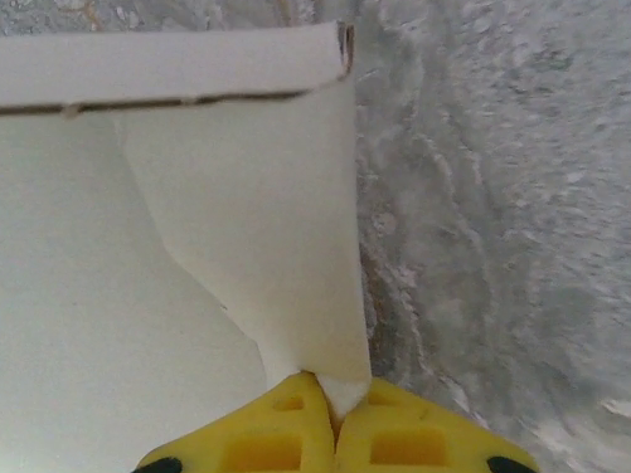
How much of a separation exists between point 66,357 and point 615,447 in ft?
0.495

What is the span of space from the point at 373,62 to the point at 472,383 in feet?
0.294

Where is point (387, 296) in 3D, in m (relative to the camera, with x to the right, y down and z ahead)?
(0.019, 0.016, 0.133)

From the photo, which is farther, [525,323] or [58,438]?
[58,438]

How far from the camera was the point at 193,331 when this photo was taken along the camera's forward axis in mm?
137

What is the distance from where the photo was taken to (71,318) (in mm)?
147

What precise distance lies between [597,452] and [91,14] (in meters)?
0.196

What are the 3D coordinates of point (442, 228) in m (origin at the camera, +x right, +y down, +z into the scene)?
(0.033, -0.002, 0.129)

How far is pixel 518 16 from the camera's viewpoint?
122 millimetres

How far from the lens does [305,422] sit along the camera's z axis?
7.5 centimetres

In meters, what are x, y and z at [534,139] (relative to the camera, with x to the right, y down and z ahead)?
(0.055, -0.025, 0.121)

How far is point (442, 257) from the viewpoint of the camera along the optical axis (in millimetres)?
129

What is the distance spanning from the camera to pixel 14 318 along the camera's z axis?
0.495ft

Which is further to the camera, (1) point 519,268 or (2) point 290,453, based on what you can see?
(1) point 519,268

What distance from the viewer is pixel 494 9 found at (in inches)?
4.88

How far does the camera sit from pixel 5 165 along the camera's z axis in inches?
5.63

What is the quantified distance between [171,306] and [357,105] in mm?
76

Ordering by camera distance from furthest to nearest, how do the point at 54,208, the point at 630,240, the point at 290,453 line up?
the point at 54,208
the point at 630,240
the point at 290,453

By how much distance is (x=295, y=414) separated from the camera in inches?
3.03

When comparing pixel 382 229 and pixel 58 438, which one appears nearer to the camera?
pixel 382 229

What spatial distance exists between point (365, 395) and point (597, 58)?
99mm

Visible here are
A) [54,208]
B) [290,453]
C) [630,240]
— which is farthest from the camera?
[54,208]
